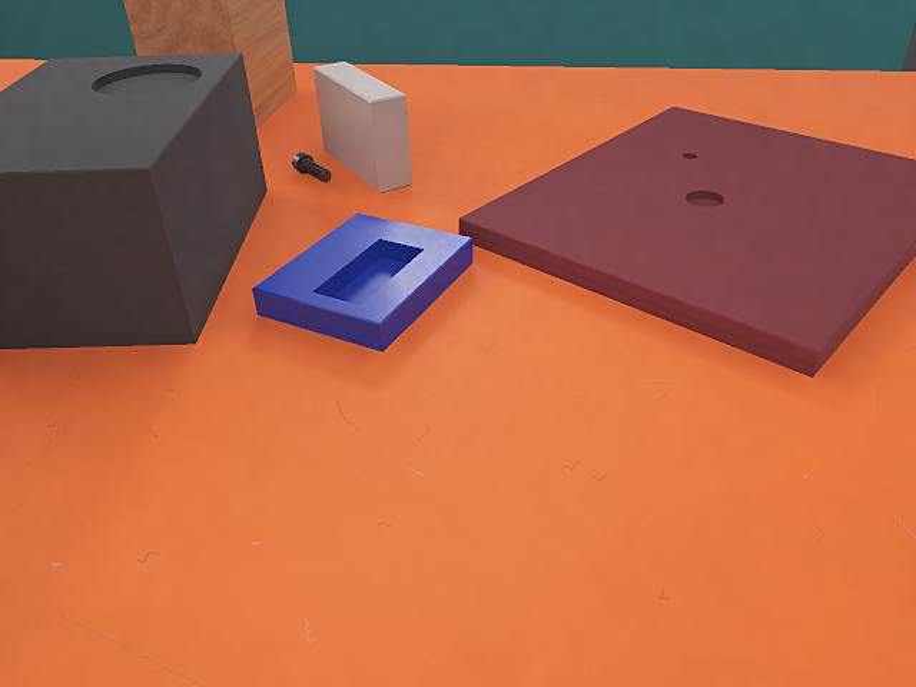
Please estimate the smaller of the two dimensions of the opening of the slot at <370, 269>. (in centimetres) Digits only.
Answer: 2
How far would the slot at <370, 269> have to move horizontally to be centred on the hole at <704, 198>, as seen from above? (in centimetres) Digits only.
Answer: 14
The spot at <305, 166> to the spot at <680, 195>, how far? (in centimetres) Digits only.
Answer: 17
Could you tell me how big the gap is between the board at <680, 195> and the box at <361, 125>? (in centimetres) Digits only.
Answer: 5
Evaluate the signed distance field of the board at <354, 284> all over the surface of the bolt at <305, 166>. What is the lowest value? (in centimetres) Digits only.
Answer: 5
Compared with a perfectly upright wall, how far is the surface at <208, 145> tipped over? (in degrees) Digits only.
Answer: 0
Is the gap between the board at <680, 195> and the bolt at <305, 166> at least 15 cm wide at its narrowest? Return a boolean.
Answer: false
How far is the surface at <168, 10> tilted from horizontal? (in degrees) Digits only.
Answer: 90
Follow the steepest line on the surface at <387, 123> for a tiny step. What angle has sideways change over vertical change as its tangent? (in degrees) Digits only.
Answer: 0
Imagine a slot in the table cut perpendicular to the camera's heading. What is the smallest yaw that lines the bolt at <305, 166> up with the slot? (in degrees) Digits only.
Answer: 52
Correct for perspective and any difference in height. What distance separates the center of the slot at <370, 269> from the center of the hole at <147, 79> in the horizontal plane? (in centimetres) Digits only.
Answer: 10
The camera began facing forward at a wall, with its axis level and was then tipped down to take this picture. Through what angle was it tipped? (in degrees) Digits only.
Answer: 35
